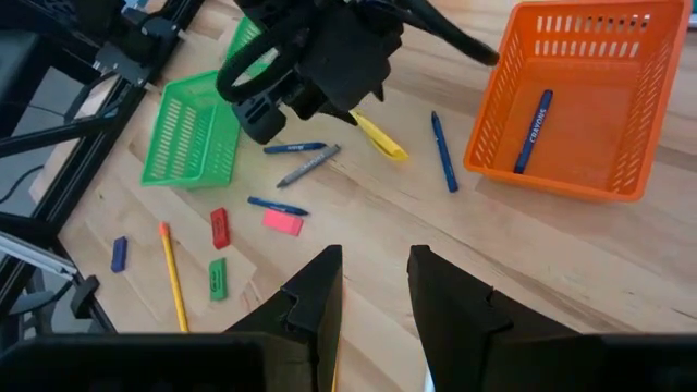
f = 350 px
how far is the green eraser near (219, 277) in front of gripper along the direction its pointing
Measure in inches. Roughly 10.3 inches.
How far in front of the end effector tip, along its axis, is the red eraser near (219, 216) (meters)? 0.313 meters from the fingertips.
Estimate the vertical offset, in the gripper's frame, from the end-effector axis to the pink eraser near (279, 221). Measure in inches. It's 4.3 inches down in the gripper's frame.
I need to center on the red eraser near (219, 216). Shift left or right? left
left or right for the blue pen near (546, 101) Right, no doubt.
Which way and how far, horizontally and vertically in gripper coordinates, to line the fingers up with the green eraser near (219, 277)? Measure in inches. Move 6.3 inches left and 7.0 inches down.
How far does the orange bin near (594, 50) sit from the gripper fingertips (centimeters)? 31.0 centimeters in a straight line.
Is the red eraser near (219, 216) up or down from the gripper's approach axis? You'd move down.
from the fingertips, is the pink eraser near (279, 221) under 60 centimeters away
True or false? true
